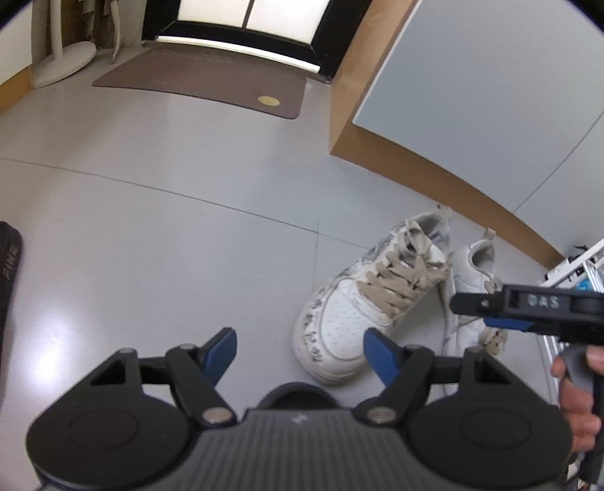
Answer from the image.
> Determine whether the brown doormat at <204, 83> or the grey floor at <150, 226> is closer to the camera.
the grey floor
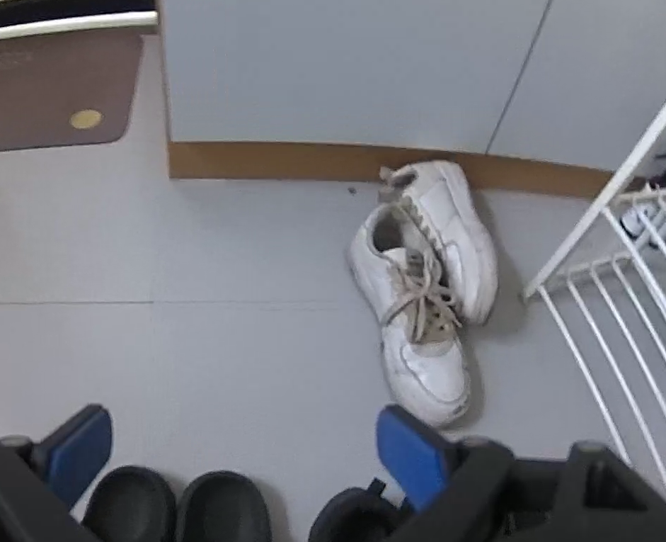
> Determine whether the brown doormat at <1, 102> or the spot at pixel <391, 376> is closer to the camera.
the spot at pixel <391, 376>
